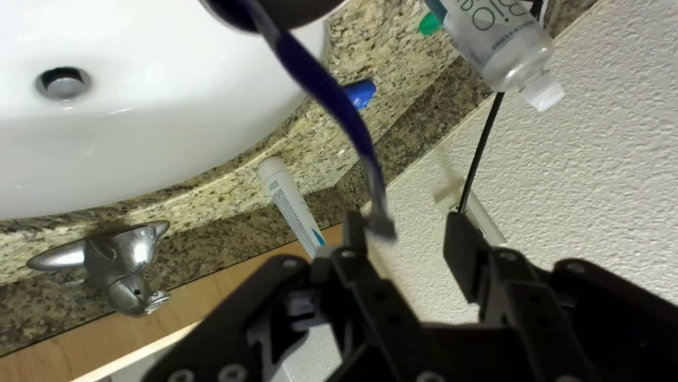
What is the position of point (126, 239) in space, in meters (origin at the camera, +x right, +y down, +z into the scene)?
(-0.213, 0.046, 0.390)

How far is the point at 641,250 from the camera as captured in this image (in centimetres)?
47.0

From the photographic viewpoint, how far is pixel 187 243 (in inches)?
24.07

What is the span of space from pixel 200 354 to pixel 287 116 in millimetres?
455

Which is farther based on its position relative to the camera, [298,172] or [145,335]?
[298,172]

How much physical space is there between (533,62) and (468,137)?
11.43 inches

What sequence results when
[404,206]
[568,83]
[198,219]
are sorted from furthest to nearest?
[404,206] → [198,219] → [568,83]

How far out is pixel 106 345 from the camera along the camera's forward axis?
0.493 meters

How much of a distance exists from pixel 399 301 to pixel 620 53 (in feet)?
1.643

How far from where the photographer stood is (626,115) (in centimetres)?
45.2

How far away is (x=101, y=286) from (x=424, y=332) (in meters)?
0.512

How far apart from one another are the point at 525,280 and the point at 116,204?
19.27 inches

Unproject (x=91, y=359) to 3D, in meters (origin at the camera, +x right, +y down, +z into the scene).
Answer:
(-0.304, 0.205, 0.478)

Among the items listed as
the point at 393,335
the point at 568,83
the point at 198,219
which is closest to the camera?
the point at 393,335

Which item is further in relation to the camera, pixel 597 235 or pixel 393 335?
pixel 597 235

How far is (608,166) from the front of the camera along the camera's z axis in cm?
47.6

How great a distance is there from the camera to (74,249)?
46.8 centimetres

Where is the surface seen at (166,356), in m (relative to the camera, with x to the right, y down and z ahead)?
(-0.037, 0.035, 0.082)

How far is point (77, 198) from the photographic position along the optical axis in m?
0.441

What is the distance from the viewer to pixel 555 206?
53.1 centimetres

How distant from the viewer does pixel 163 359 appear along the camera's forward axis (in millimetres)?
82

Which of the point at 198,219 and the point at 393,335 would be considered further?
the point at 198,219

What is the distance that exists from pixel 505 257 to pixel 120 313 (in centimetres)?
49.2
